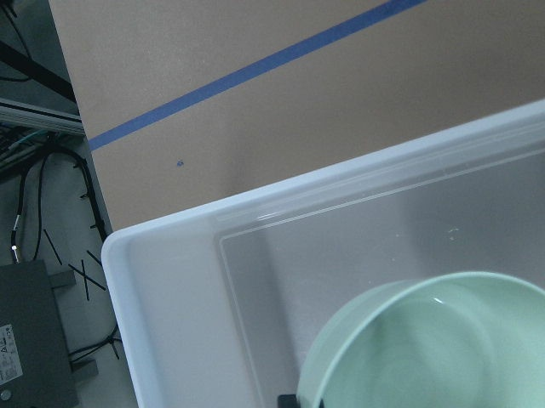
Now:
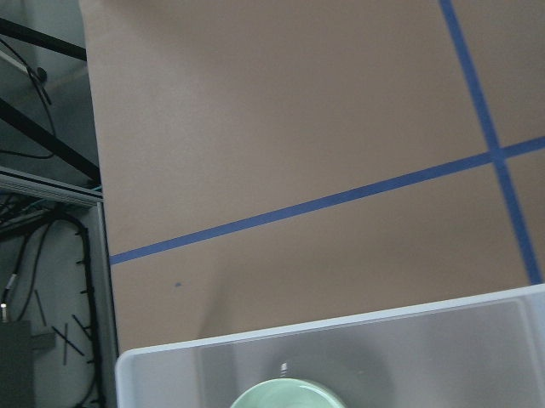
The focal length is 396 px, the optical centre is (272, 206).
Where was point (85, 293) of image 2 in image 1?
[95, 227]
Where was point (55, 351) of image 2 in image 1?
[76, 288]
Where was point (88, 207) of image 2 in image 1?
[80, 137]
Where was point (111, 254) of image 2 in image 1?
[90, 138]
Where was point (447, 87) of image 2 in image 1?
out of view
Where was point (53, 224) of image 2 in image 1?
[48, 159]
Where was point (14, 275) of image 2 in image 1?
[18, 216]
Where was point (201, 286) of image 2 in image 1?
[210, 159]
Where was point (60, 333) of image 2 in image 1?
[78, 270]
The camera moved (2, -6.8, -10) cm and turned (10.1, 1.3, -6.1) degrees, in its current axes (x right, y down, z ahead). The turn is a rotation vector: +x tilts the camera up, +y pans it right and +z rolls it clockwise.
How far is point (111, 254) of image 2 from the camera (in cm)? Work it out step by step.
Match in image 1: (90, 138)
Lens distortion: small
Corrected for the turn = (90, 138) rotated by (-10.1, -1.3, 6.1) degrees = (87, 189)
Disparity in y = 189 - 254 = -65 px
Pixels from centre = 189 - 206 = -17 px
Depth = (focal length * move down - pixels from centre * move ahead) / disparity = (396 * (-6.8) - (-17) * (-10)) / (-65) = (-2692.8 - 170) / (-65) = -2862.8 / (-65) = 44.0 cm
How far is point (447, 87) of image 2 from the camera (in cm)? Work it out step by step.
Match in image 1: out of view, so can't triangulate
Estimated depth ~ 35.8 cm
